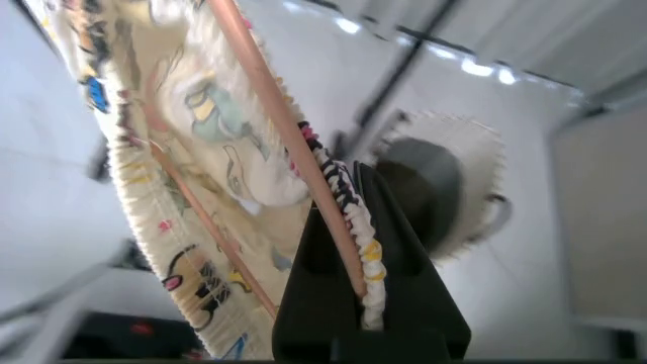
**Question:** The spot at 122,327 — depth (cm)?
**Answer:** I'd estimate 94.4 centimetres.

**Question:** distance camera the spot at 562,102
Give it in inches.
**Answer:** Maybe 62.2 inches.

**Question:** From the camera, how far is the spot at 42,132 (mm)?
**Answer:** Looks like 1035 millimetres.

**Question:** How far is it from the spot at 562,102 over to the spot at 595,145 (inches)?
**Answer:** I get 15.0 inches.

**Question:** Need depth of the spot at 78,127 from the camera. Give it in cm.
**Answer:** It's roughly 106.3 centimetres from the lens.

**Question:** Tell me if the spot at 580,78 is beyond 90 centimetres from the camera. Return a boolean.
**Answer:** True

